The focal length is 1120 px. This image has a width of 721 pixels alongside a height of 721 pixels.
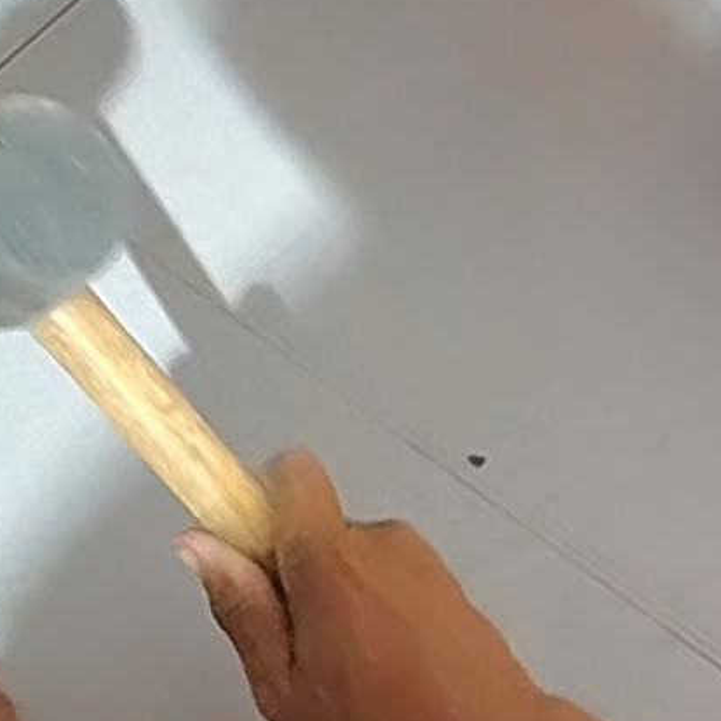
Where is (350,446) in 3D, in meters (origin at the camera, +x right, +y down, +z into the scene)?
(-0.006, 0.044, 0.555)

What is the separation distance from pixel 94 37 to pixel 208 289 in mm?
175

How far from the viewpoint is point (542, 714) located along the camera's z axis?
37.2 cm

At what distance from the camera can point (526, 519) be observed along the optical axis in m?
0.553

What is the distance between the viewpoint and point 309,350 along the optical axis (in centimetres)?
57.6

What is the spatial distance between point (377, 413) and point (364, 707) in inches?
8.82

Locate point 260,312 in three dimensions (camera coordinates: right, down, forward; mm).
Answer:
(-53, -24, 582)

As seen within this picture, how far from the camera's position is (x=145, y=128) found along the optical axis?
627mm

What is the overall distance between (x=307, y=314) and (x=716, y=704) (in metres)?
0.274

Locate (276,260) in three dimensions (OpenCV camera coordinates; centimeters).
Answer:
(-4.6, -5.2, 60.0)

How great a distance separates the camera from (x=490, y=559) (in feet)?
1.773

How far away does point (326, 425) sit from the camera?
1.828 feet

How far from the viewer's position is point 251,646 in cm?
37.5

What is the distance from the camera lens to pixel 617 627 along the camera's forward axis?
52.9 cm

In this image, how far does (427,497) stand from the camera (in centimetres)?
54.9
